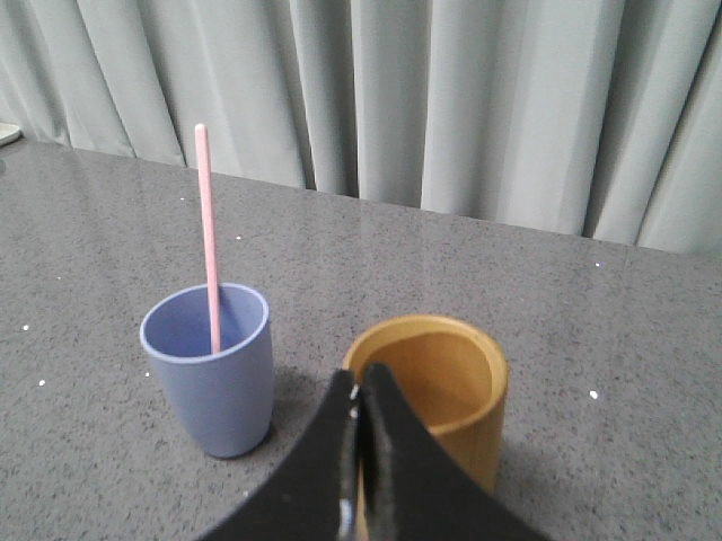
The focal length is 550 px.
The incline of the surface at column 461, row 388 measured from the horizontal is 88°.
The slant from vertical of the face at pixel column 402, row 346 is 9°.
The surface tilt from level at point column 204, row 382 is 84°.
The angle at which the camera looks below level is 34°.
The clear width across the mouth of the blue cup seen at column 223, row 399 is 7.3 centimeters.
